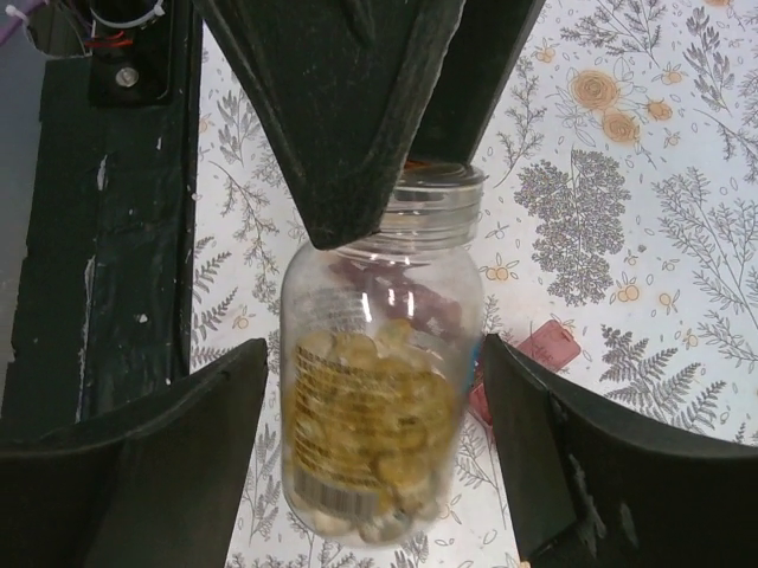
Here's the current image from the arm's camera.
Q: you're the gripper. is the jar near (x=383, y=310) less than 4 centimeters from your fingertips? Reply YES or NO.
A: NO.
